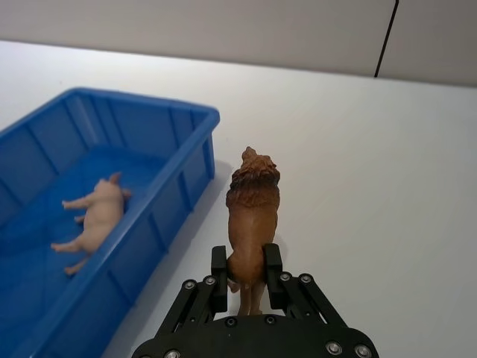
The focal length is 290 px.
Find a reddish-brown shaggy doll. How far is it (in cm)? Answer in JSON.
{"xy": [252, 195], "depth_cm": 17.0}
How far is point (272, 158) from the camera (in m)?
0.332
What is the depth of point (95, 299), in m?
0.167
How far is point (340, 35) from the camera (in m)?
0.449
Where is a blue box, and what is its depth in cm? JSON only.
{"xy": [149, 107], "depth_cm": 29.4}
